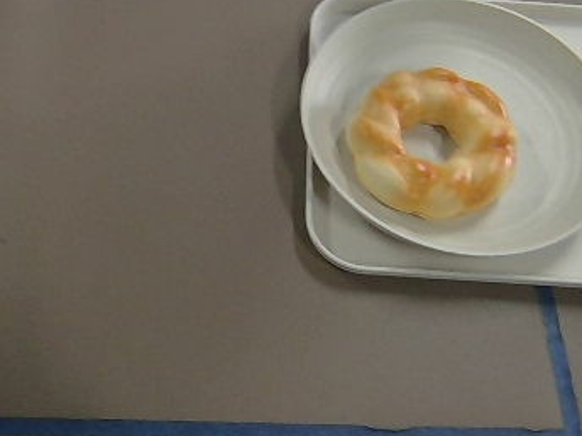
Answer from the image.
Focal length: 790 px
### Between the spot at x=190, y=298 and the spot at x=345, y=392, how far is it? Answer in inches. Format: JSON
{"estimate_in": 4.0}

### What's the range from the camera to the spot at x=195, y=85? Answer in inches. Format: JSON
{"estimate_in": 20.7}

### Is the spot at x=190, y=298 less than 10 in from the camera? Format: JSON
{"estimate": false}

